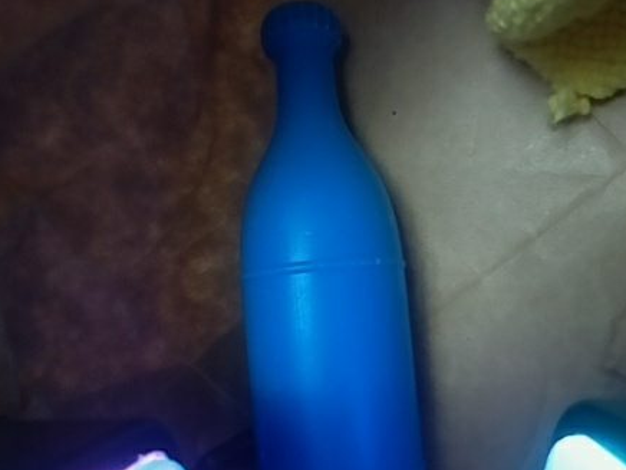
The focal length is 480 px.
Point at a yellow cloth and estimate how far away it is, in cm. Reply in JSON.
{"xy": [577, 2], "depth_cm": 6.7}
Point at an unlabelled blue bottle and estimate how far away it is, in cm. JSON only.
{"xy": [329, 334], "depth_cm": 8.7}
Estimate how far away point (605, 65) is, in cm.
7.6
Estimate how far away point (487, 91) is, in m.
0.089
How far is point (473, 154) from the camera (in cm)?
9.3
